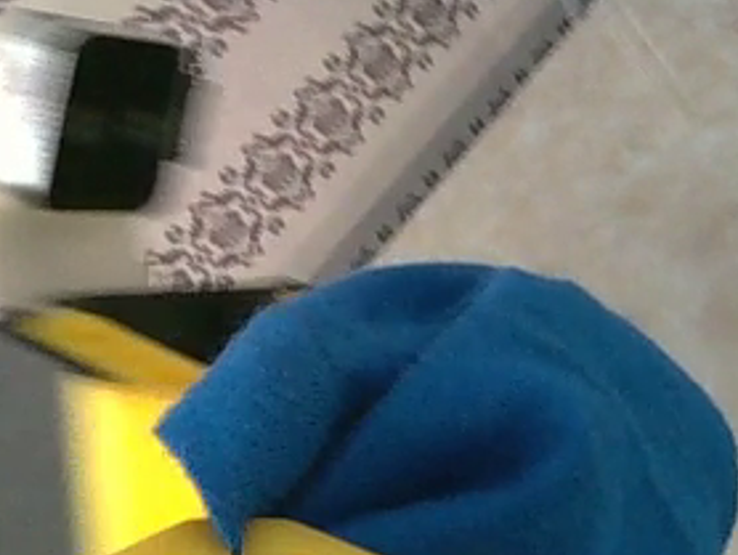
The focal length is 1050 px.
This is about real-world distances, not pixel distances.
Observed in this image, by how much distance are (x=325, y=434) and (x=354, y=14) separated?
73.3 cm

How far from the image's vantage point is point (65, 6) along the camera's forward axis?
2.253 ft

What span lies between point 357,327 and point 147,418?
0.058 meters

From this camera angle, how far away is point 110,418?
16.0 cm

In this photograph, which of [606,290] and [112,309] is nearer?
[112,309]

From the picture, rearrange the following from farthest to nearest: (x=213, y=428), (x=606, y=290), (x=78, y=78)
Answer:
(x=606, y=290) → (x=78, y=78) → (x=213, y=428)

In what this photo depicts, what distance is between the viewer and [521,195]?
71.2 cm

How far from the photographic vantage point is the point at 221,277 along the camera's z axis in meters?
0.797

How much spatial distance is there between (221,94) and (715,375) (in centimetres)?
40.3

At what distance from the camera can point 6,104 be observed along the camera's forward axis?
0.724 ft

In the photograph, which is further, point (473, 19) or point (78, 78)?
point (473, 19)

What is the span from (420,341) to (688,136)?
571mm

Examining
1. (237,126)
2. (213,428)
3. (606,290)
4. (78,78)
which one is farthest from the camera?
(237,126)

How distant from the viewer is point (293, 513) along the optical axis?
0.098 meters

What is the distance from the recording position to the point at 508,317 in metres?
0.118

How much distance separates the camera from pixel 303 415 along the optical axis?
100 mm

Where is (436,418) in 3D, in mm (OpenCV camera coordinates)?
(6, 14, 107)

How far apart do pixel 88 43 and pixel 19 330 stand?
71mm

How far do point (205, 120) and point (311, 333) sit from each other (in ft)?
2.214

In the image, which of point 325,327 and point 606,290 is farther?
point 606,290

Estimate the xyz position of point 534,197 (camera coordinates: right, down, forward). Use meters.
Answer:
(0.106, -0.053, 0.702)

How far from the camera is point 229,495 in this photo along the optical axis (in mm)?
89

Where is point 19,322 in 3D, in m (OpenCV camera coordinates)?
(-0.063, 0.008, 0.183)
